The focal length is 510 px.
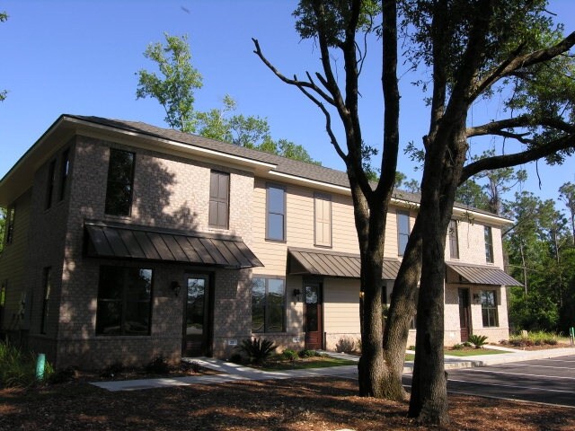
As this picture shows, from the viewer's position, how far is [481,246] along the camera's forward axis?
92.2 feet

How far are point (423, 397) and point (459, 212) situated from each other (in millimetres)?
19729

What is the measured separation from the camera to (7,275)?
70.3 ft

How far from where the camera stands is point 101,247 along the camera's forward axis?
13.2m

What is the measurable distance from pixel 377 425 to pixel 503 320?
2344 cm

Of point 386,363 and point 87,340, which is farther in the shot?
point 87,340

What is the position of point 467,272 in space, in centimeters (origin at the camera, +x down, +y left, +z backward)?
(286, -902, -2538)

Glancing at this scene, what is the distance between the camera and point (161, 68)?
37219mm

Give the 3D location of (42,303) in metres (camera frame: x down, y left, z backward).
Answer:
(2.59, 7.24, -14.99)

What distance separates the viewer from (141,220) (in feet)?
49.4

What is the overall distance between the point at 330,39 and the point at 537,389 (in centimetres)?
988

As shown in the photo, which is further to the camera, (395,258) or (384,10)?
(395,258)

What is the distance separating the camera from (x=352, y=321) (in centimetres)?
2095

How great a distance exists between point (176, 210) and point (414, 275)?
8.50m

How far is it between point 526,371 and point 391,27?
12816 millimetres

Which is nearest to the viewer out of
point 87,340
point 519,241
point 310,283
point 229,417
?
point 229,417

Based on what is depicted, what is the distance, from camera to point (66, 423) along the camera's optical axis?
7543 mm

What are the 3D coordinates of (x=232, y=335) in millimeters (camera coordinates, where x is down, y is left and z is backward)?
(3886, 1790, -16422)

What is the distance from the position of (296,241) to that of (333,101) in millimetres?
9218

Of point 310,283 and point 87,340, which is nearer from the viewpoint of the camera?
point 87,340

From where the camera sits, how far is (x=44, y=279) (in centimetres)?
1521

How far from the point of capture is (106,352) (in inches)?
540

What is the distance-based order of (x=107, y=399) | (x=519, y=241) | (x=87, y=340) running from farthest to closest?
(x=519, y=241), (x=87, y=340), (x=107, y=399)
